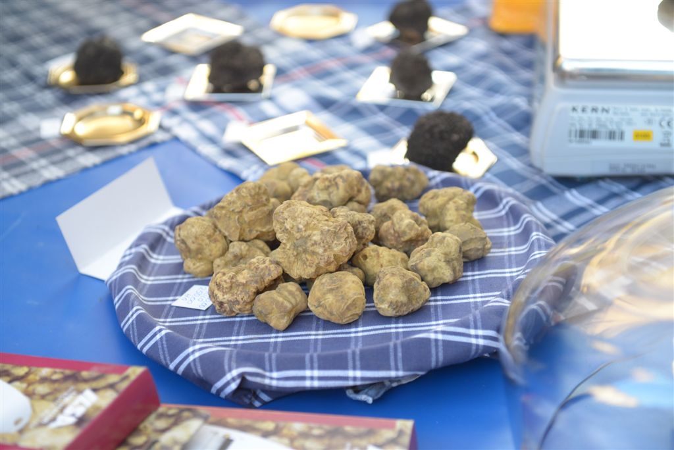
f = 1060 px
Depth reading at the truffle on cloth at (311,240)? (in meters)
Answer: 0.741
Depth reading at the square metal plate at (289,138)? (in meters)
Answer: 1.028
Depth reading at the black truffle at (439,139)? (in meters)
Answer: 0.927
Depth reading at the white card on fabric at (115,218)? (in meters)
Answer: 0.877
